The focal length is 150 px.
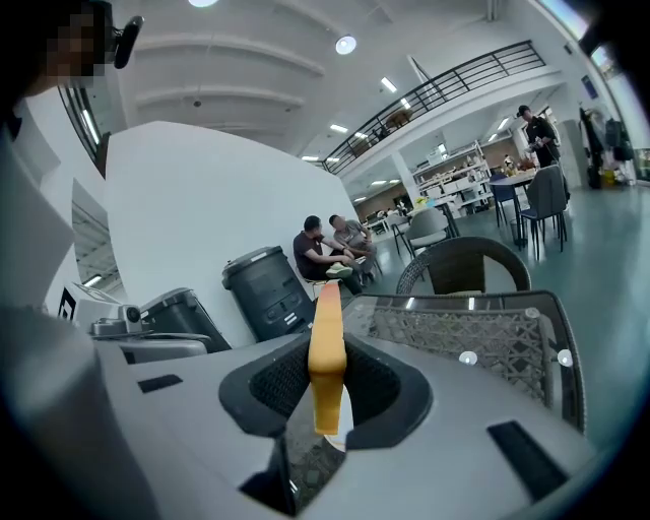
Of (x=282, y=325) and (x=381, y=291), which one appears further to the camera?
(x=381, y=291)

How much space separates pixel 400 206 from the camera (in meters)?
7.420

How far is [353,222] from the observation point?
2361 mm

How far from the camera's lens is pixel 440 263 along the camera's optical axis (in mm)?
655

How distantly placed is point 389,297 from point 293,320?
987mm

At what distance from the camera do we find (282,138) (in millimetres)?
5395

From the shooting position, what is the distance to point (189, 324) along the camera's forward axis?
0.762m

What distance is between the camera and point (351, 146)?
14.706 ft

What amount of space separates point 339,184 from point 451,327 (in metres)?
3.325

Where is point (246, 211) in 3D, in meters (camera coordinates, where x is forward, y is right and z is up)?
(1.722, -0.996, 0.580)

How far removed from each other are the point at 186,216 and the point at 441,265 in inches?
86.54

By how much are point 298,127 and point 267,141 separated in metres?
1.388

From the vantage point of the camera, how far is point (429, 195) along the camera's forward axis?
11.185 ft

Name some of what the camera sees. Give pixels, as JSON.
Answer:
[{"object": "bread", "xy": [326, 345]}]

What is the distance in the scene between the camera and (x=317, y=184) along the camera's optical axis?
2.639m

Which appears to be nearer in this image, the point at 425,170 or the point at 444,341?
the point at 444,341

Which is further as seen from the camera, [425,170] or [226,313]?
[425,170]

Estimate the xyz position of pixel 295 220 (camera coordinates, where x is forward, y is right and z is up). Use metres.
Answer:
(2.152, -0.463, 0.547)
